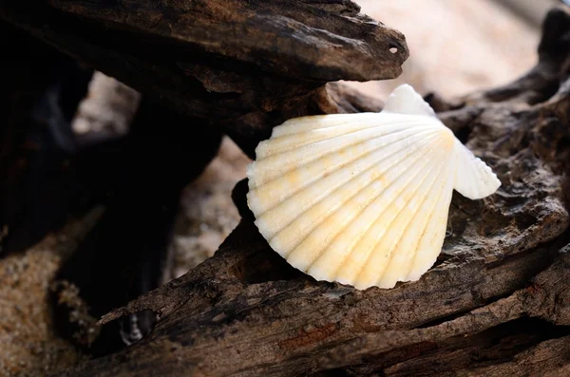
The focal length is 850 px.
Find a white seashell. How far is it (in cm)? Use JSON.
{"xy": [363, 191], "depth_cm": 21.7}
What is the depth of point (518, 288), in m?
0.221
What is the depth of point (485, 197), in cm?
24.0
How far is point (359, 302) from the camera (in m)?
0.210
